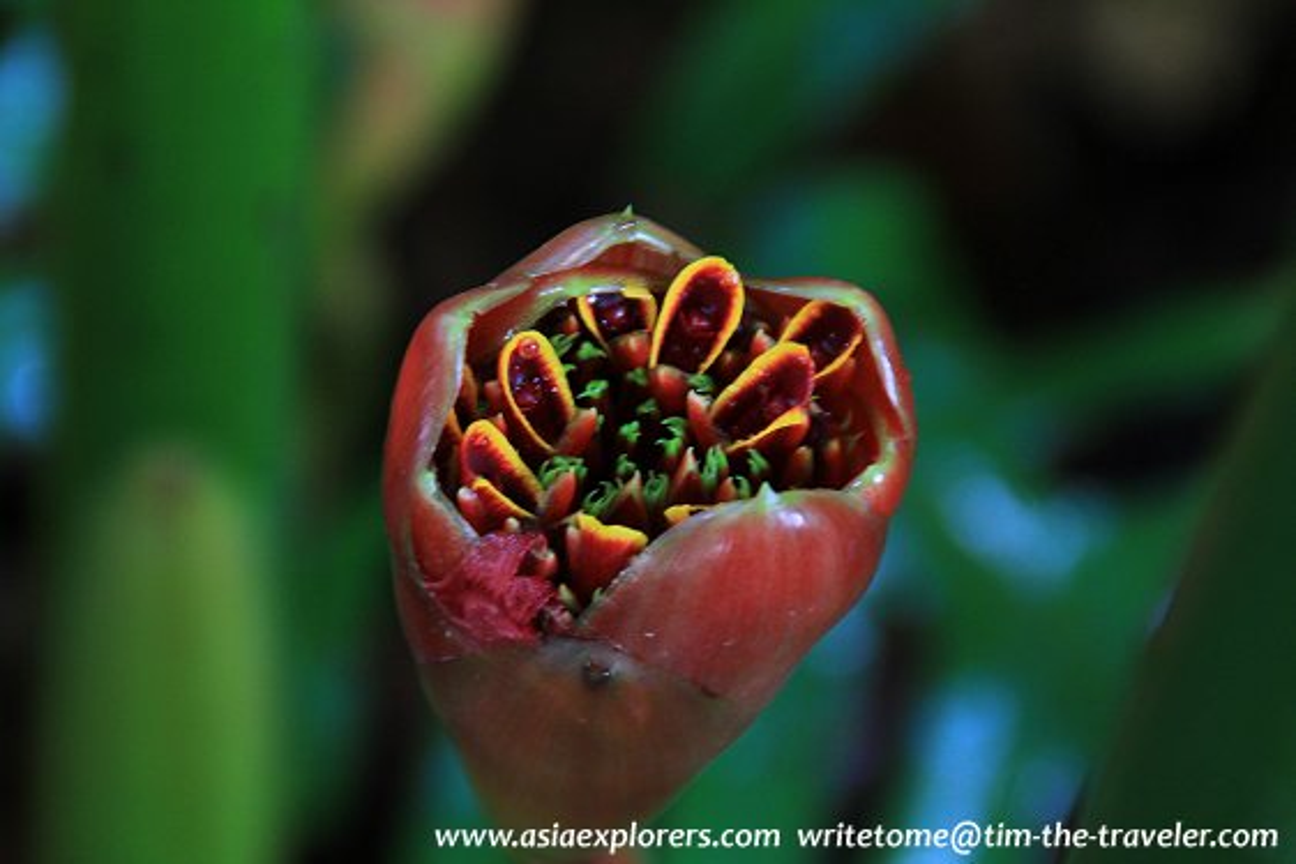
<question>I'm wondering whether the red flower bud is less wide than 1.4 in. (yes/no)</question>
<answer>No.</answer>
